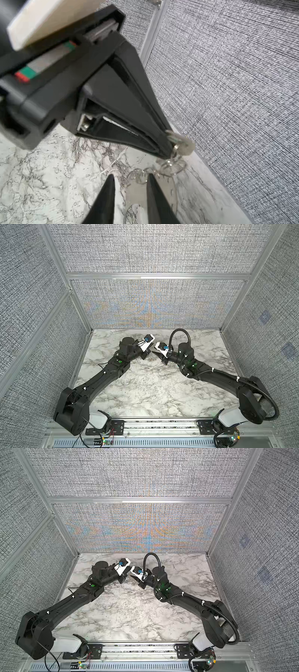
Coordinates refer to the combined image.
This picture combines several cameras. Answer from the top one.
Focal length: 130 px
Along the camera's viewing axis, pixel (127, 69) is 8 cm out.
Relative to the camera, pixel (199, 174) sits at a depth of 47 cm.
distance from pixel (80, 211) to pixel (205, 139) is roughly 46 cm
The actual distance between pixel (199, 174) and pixel (127, 69) is close to 48 cm.
A straight line from pixel (87, 210) to pixel (56, 57) would be 32 cm long.
Ranking pixel (84, 64) and pixel (205, 139) by depth, the farther comes out as pixel (205, 139).
Between pixel (56, 57) and pixel (87, 210), the one that comes first in depth is pixel (56, 57).
In camera coordinates, pixel (80, 211) has a depth of 27 cm.
